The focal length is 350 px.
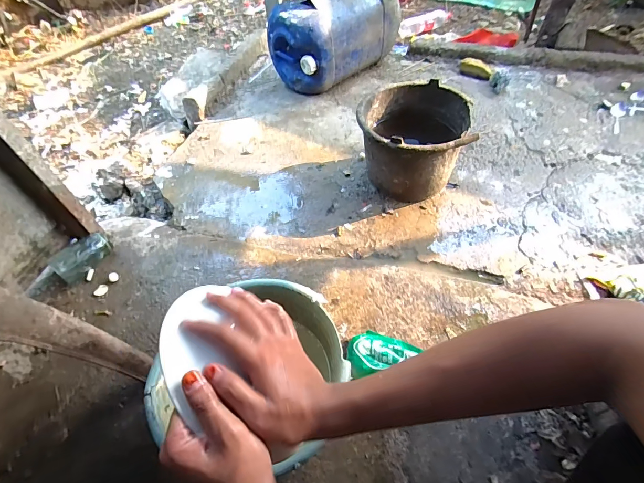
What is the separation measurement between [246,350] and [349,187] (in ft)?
2.61

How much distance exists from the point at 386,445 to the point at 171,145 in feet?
4.08

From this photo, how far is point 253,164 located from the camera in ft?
3.82

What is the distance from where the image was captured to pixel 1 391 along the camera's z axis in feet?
2.24

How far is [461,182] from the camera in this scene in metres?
1.03

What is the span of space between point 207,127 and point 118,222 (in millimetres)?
512

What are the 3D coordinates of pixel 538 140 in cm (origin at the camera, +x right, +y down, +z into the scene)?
(71.2, -33.3, 114.0)

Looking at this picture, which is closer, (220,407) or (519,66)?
(220,407)

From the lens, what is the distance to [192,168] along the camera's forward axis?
117.4 centimetres

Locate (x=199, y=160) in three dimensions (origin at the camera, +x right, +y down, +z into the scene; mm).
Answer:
(-424, -278, 1196)

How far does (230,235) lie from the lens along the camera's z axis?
3.118ft

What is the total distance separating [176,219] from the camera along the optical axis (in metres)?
1.02

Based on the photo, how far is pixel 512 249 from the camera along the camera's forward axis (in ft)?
2.86

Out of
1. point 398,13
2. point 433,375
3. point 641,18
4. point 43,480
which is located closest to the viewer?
point 433,375

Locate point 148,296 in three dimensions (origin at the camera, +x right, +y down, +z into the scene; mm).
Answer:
(-402, 127, 802)

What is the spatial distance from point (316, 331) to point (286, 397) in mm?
296

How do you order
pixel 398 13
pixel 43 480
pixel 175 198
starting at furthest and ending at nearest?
1. pixel 398 13
2. pixel 175 198
3. pixel 43 480

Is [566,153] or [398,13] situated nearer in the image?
[566,153]

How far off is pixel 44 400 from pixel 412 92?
3.773 feet

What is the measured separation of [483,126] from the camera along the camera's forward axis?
121.4cm

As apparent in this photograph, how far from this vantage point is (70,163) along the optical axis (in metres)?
1.51

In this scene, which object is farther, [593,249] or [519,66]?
[519,66]

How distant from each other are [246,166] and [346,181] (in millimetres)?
344
